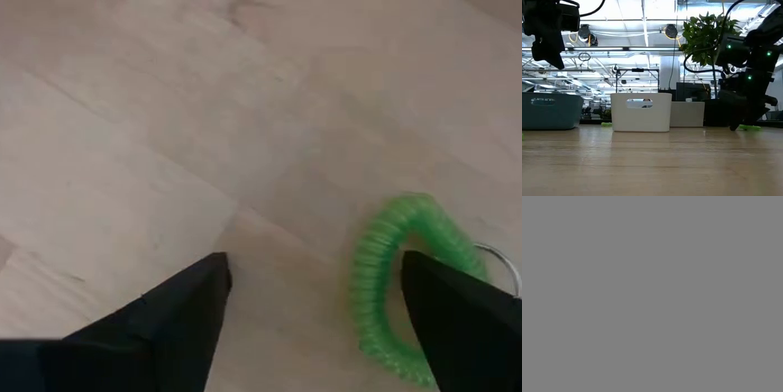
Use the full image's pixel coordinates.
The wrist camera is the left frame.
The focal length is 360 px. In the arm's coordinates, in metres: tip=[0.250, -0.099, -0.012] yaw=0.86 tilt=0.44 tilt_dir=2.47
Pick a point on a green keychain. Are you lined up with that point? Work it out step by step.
Green keychain: at (370, 270)
Spot straight below the gripper: (309, 265)
Gap right in the picture ≈ 0.018 m
Gap up in the picture ≈ -0.001 m
Picture right, in the arm's axes = (cos(yaw), sin(yaw)) = (cos(0.86), sin(0.86)) = (0.652, 0.758)
Picture up, in the arm's axes = (-sin(yaw), cos(yaw)) = (-0.758, 0.652)
Move = gap right × picture right + gap up × picture up = 0.018 × (0.652, 0.758) + (-0.001) × (-0.758, 0.652) = (0.012, 0.013) m
New position = tip + move = (0.250, -0.099) + (0.012, 0.013) = (0.262, -0.086) m
Length of the move = √(0.012² + 0.013²) = 0.018 m
Lined up (within 0.02 m)? 0.018 < 0.02, so yes
